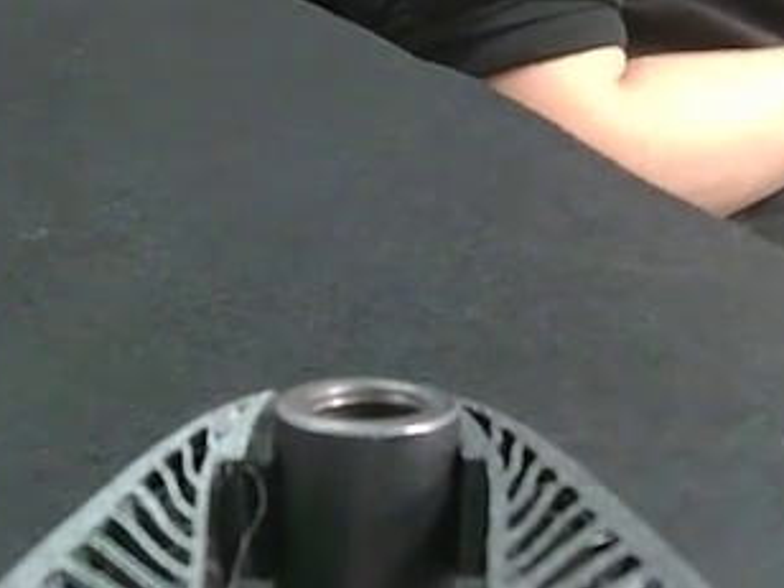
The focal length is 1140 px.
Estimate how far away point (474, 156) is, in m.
0.41
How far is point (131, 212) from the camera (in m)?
0.34
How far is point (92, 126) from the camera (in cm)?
36.7
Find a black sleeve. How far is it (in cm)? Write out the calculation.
Location: (357, 571)
Edges: (271, 575), (457, 572)
Apparent size = √((457 - 271)² + (575 - 572)²) = 186 px
Real size ≈ 2.0 cm
Distance = focal length × real size / apparent size = 1140 × 2.0 / 186 = 12.3 cm
